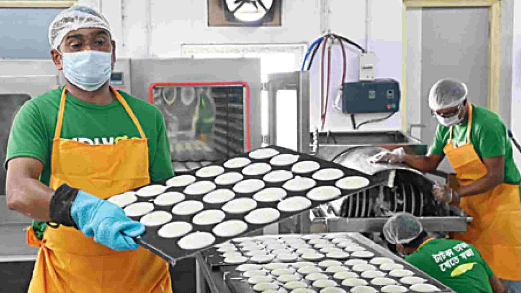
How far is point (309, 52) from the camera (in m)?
4.86
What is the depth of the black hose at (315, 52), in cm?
487.9
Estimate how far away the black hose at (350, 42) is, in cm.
491.4
